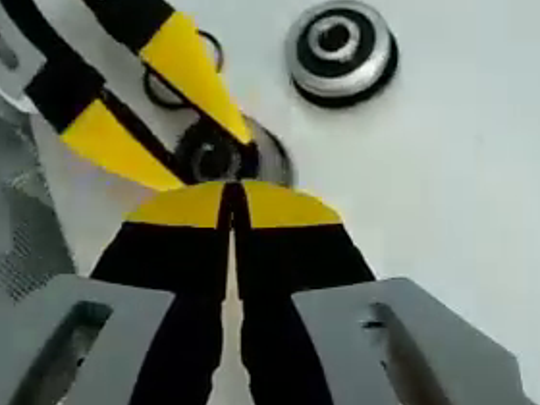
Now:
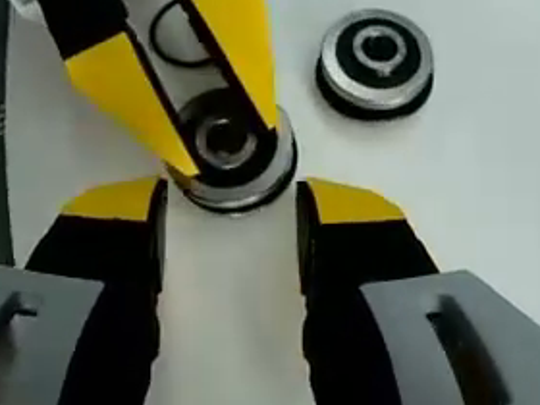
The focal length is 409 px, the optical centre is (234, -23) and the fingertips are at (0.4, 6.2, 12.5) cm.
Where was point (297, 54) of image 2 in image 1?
[269, 63]
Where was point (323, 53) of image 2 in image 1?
[288, 56]
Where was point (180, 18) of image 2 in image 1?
[148, 70]
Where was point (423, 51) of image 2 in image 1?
[377, 28]
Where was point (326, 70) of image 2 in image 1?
[295, 71]
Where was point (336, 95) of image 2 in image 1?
[308, 92]
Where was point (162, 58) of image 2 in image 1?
[159, 105]
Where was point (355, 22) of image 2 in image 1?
[305, 21]
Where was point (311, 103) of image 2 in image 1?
[291, 104]
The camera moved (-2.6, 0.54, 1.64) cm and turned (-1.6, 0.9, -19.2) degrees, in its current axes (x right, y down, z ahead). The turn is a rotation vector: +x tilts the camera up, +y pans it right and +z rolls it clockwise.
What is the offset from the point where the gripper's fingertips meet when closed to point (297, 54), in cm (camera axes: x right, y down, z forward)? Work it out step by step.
Match in image 1: (269, 63)
Lens distortion: small
Without the rotation = (269, 63) rotated by (1.6, -0.9, 19.2) degrees = (234, 57)
Shift in x = 234 - 297 = -63 px
Pixels from centre = 234 - 234 = 0 px
Depth = (focal length × move right - pixels from centre × move ahead) / shift = (409 × (-2.6) - 0 × 1.64) / (-63) = (-1063.4 - 0) / (-63) = -1063.4 / (-63) = 16.9 cm
Right of the camera = (x - centre x) × depth / focal length = (297 - 234) × 16.9 / 409 = 2.6 cm
Down from the camera = (y - centre y) × depth / focal length = (54 - (-23)) × 16.9 / 409 = 3.2 cm
Offset = (right, down, depth) - fingertips = (2.6, 3.2, 16.9) - (0.4, 6.2, 12.5) = (2.2, -3.0, 4.4) cm
Is that point where the fingertips would close? no
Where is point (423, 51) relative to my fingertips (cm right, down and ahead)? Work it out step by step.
Match in image 1: (377, 28)
Lens distortion: too large to triangulate
Depth ≈ 13.4 cm
Right of the camera ≈ 6.8 cm
Down from the camera ≈ 2.6 cm
Offset = (right, down, depth) - fingertips = (6.8, 2.6, 13.4) - (0.4, 6.2, 12.5) = (6.4, -3.6, 0.9) cm
Is that point where the fingertips would close? no
